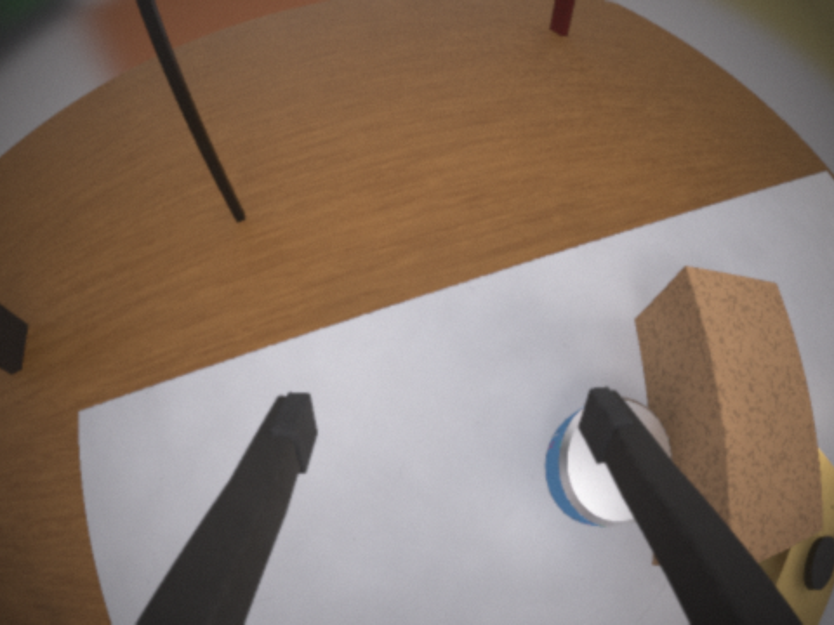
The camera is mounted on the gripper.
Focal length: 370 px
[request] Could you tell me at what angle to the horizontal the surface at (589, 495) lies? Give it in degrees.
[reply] approx. 1°
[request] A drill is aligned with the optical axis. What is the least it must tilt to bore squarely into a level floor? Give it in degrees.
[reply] approx. 28°
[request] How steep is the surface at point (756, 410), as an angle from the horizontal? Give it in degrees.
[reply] approx. 0°
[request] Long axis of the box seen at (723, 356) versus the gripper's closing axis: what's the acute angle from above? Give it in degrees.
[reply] approx. 85°
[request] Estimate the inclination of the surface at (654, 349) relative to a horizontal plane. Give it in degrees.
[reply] approx. 90°
